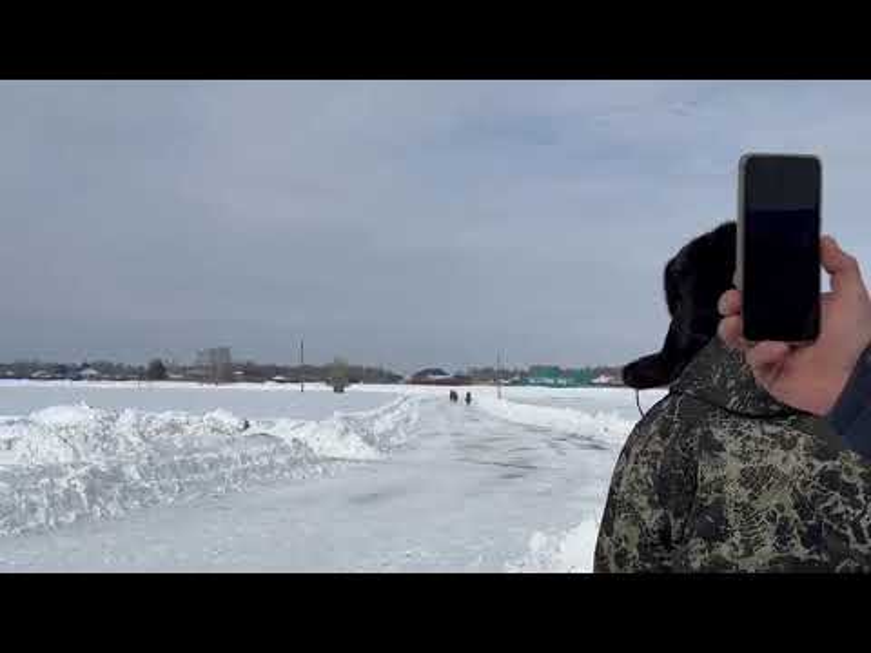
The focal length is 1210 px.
The distance from the dark jacket sleeve @ (x=641, y=499) to the black fur hat @ (x=688, y=305) is 1 ft.
